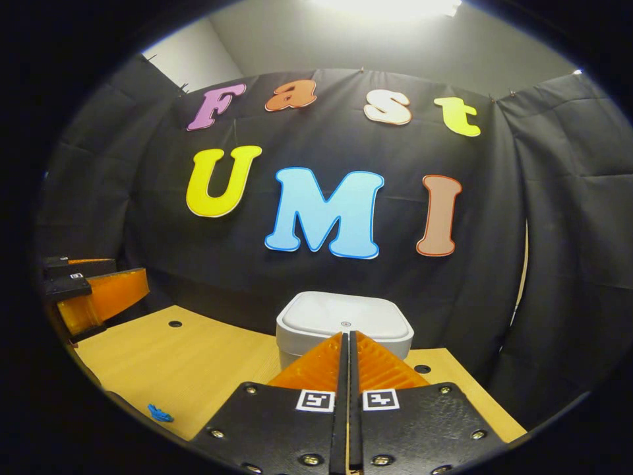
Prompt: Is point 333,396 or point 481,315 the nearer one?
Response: point 333,396

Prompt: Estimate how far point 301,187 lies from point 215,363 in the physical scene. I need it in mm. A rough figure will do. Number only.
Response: 638

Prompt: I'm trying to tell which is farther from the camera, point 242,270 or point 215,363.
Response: point 242,270

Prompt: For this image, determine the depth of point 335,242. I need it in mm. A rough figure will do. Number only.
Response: 605

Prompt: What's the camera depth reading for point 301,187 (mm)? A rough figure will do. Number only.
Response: 633

